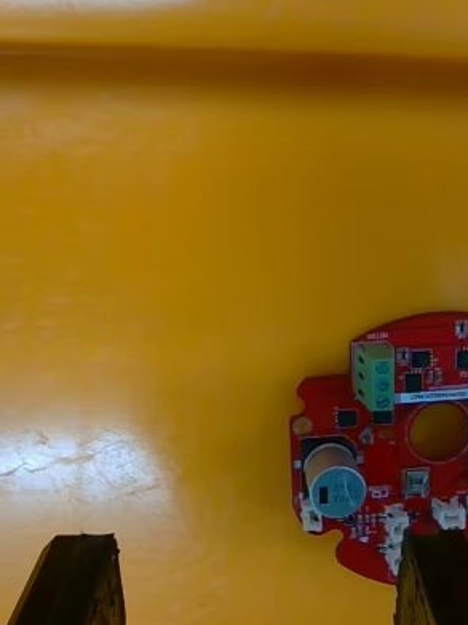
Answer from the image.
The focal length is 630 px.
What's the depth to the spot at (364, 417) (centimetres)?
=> Looks like 18.9 cm.
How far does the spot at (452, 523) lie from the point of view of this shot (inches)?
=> Looks like 7.7 in.
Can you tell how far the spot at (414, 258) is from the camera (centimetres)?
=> Maybe 17.6 cm.
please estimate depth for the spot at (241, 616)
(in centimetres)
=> Depth: 23.1 cm.
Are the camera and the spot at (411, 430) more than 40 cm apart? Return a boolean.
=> False
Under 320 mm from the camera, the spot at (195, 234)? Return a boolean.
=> True
